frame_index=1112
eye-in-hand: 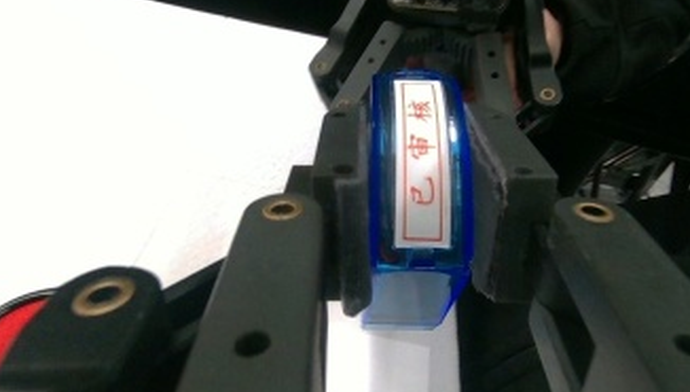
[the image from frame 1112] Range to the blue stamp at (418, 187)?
Depth: 9.8 centimetres.
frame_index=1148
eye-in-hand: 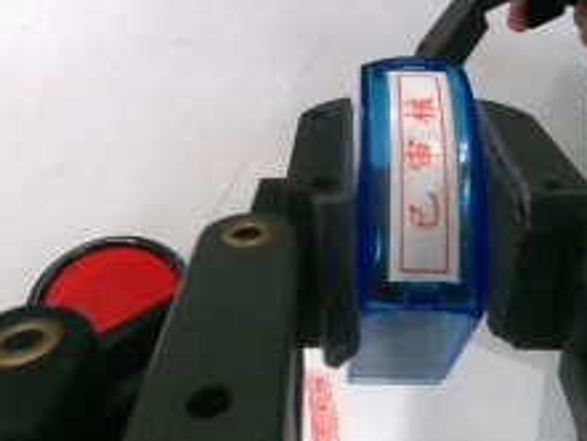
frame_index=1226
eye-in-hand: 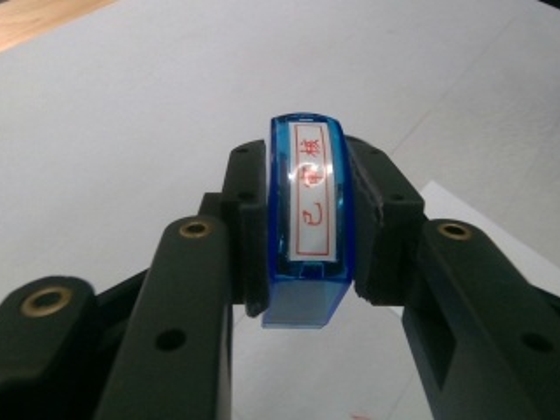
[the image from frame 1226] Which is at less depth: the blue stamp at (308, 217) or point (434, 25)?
The blue stamp at (308, 217) is nearer the lens.
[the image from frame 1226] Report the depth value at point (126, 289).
Approximately 7.6 centimetres.
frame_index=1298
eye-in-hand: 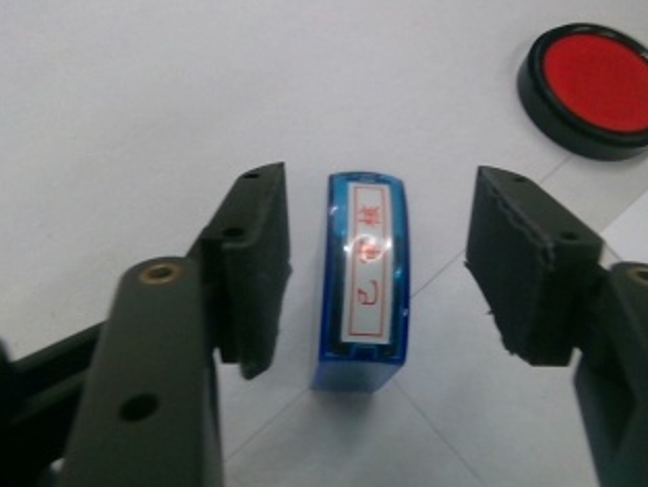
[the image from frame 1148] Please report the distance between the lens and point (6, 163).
Approximately 32.5 centimetres.
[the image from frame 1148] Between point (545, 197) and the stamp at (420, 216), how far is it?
Around 2.3 centimetres.
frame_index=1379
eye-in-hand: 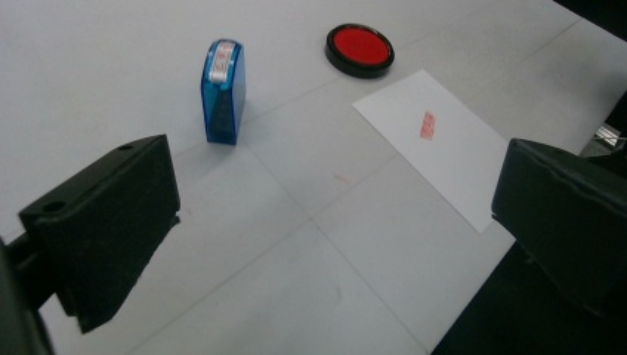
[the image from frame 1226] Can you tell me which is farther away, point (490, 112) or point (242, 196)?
Farther: point (490, 112)
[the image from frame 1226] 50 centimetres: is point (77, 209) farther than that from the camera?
nope
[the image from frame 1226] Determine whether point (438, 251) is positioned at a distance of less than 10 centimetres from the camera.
yep
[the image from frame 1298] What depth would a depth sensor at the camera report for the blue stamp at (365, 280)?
It's about 9.7 centimetres away.
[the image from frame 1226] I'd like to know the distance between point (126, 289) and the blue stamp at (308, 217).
Looks like 4.7 centimetres.
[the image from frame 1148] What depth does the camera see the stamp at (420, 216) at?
The depth is 9.6 centimetres.
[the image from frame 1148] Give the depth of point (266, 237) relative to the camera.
Approximately 8.0 centimetres.
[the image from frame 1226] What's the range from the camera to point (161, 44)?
It's about 33.7 centimetres away.
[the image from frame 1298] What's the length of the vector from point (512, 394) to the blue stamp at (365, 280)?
About 8.2 centimetres.
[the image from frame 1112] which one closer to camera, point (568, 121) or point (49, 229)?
Point (49, 229), I think.
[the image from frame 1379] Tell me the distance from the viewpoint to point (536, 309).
Close to 22.2 centimetres.
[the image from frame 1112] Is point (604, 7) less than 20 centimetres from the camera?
nope
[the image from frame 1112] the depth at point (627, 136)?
Somewhere near 36.2 centimetres.
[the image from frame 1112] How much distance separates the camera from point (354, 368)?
That's 25.6 centimetres.
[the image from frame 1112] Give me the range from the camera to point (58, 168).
Roughly 32.7 centimetres from the viewpoint.
